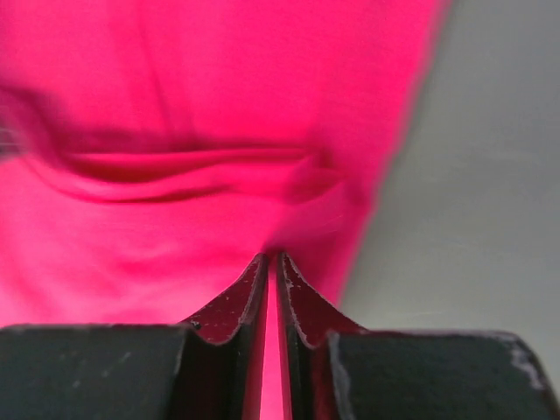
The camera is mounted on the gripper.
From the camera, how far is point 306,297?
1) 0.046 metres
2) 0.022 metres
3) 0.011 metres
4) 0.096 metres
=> 4
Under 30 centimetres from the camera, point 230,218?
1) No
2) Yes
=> 2
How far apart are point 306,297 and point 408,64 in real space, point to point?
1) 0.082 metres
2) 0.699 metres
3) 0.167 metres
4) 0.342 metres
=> 1
